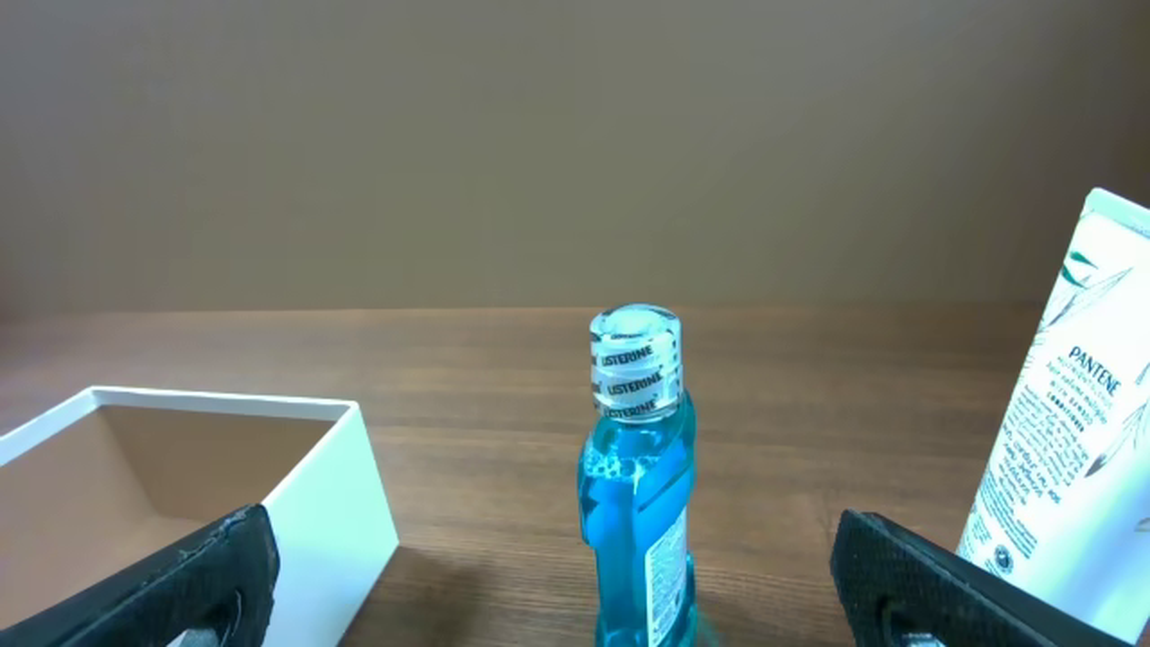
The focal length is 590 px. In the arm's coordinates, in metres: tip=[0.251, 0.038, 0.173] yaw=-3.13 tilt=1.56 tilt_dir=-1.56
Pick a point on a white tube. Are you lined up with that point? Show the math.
White tube: pixel (1070, 414)
Where the gripper would land if lowered vertically: below the picture
Gap right in the picture ≈ 0.136 m
Gap up in the picture ≈ 0.062 m
Picture right, in the arm's axes = (cos(yaw), sin(yaw)) = (cos(-3.13), sin(-3.13)) = (-1.000, -0.012)
Picture up, in the arm's axes = (-sin(yaw), cos(yaw)) = (0.012, -1.000)
Move = gap right × picture right + gap up × picture up = 0.136 × (-1.000, -0.012) + 0.062 × (0.012, -1.000) = (-0.135, -0.064) m
Target = tip + move = (0.251, 0.038) + (-0.135, -0.064) = (0.116, -0.026) m
Length of the move = √((-0.135)² + (-0.064)²) = 0.149 m
Lined up (within 0.02 m)? 0.149 ≥ 0.02, so no
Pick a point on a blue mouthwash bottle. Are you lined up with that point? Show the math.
Blue mouthwash bottle: pixel (638, 486)
Where the gripper would land if lowered vertically: below the picture
Gap right in the picture ≈ 0.018 m
Gap up in the picture ≈ 0.081 m
Picture right, in the arm's axes = (cos(yaw), sin(yaw)) = (cos(-3.13), sin(-3.13)) = (-1.000, -0.012)
Picture up, in the arm's axes = (-sin(yaw), cos(yaw)) = (0.012, -1.000)
Move = gap right × picture right + gap up × picture up = 0.018 × (-1.000, -0.012) + 0.081 × (0.012, -1.000) = (-0.017, -0.081) m
Target = tip + move = (0.251, 0.038) + (-0.017, -0.081) = (0.234, -0.043) m
Length of the move = √((-0.017)² + (-0.081)²) = 0.083 m
Lined up (within 0.02 m)? 0.083 ≥ 0.02, so no
